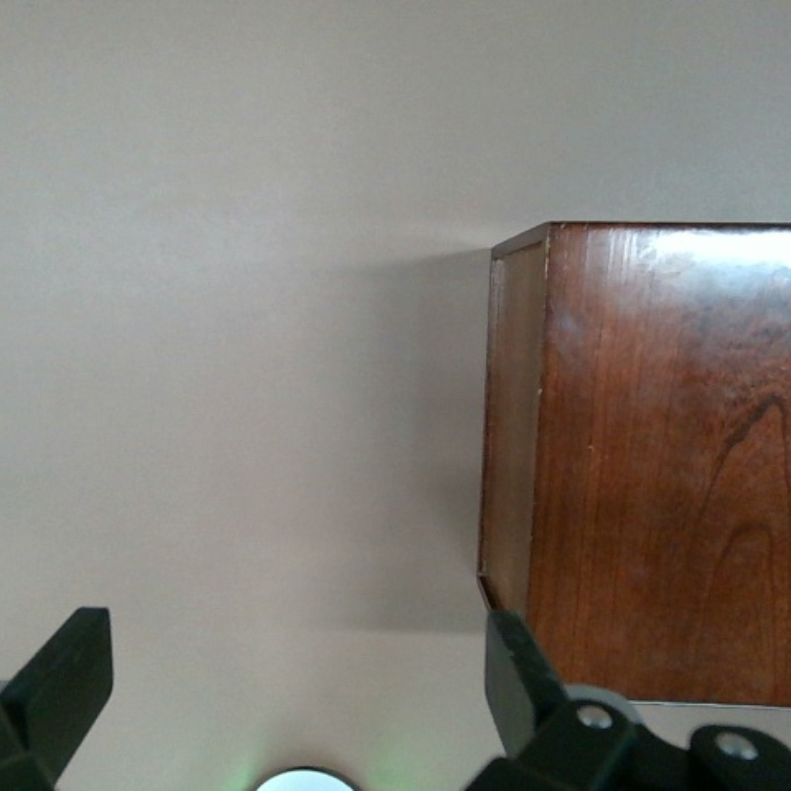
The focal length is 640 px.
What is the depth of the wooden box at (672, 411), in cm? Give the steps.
True span ~ 33.8 cm
Endpoints: (668, 699), (675, 224)
Span in pixels = sqrt((675 - 668)**2 + (699 - 224)**2) = 475 px
Depth = focal length * true span / span in pixels = 640 * 33.8 / 475 = 45.5 cm
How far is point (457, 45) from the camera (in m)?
0.606
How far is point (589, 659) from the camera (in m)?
0.463
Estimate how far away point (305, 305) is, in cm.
65.0
